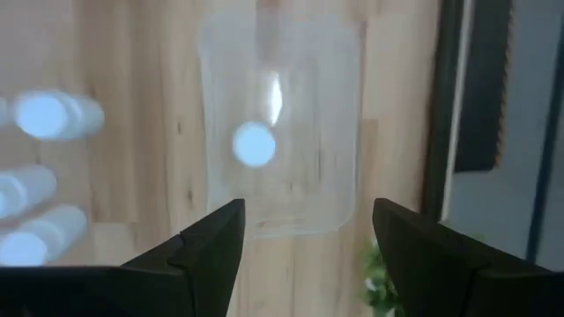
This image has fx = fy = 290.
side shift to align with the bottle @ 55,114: 19.0 centimeters to the left
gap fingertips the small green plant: 20.8 centimeters
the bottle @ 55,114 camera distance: 22.4 centimeters
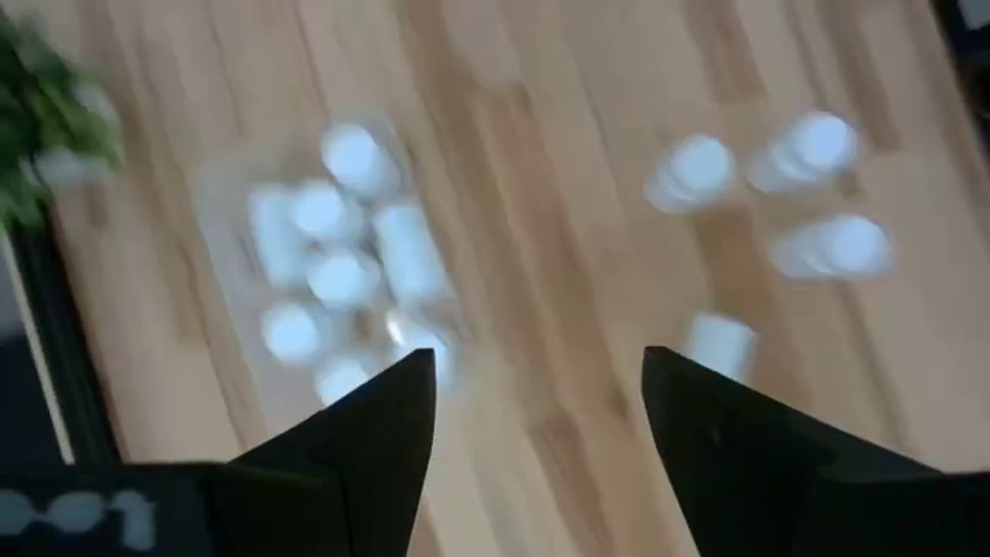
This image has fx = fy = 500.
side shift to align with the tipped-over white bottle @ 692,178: 11.3 centimeters to the right
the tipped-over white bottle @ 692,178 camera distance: 32.0 centimeters
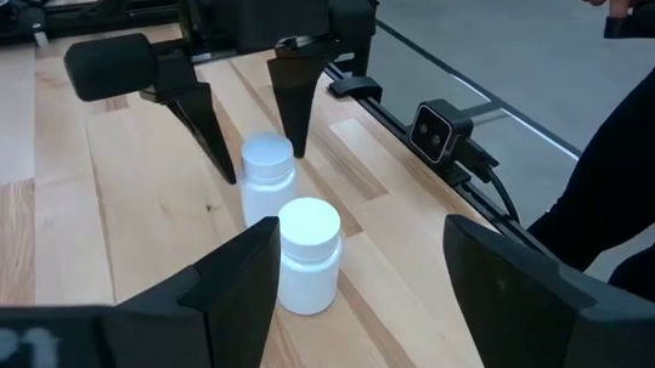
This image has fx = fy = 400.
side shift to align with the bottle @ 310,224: 2.2 centimeters to the left
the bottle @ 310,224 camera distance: 21.9 centimeters
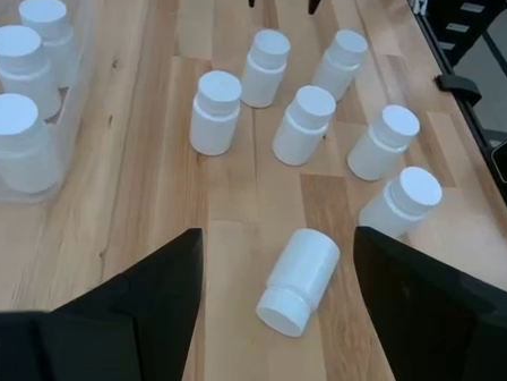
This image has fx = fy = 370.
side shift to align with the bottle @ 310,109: 4.0 centimeters to the right
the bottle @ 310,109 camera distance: 30.5 centimeters
